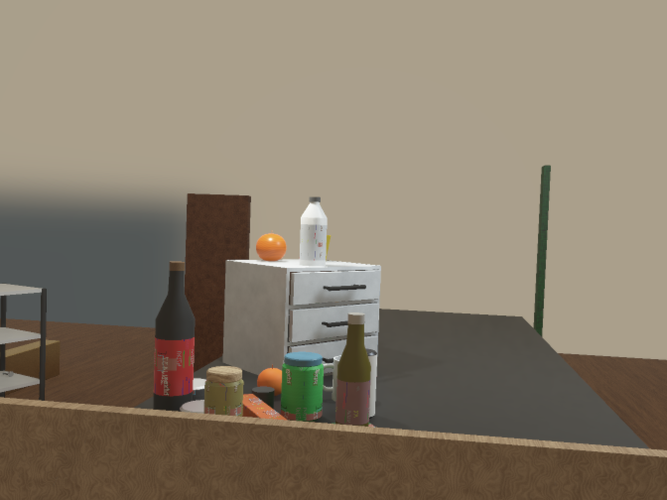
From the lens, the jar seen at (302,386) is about 4 ft away.
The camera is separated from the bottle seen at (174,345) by 4 ft.
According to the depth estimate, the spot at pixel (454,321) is 8 ft from the camera.
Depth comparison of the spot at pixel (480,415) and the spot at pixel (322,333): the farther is the spot at pixel (322,333).
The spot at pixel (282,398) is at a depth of 4 ft.
